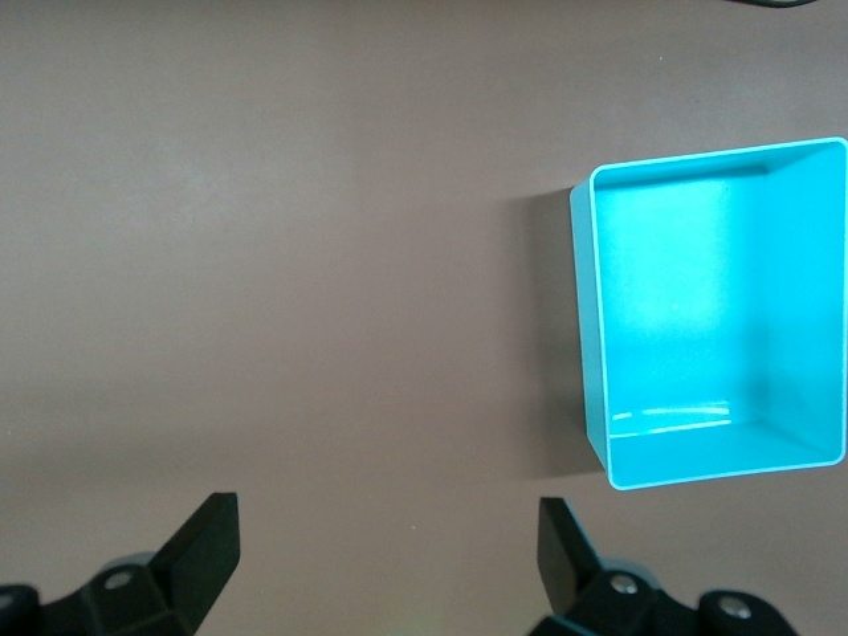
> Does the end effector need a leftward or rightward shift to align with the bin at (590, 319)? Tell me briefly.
Right, I think.
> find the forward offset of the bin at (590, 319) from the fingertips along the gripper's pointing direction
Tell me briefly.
Something like 392 millimetres.
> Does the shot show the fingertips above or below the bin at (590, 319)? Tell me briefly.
The fingertips appear below the bin at (590, 319) in the shot.
